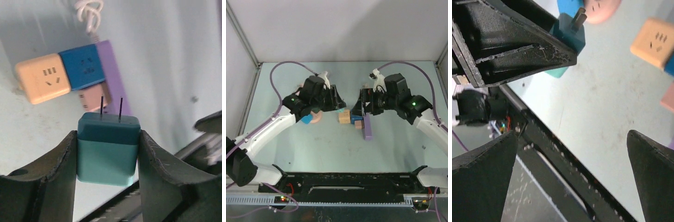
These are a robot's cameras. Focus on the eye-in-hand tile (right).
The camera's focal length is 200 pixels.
distance camera the plug located at <568, 37>
Report lengths in centimeters. A rough figure will do. Tell me briefly. The camera is 16 cm from the plug located at <568, 37>.
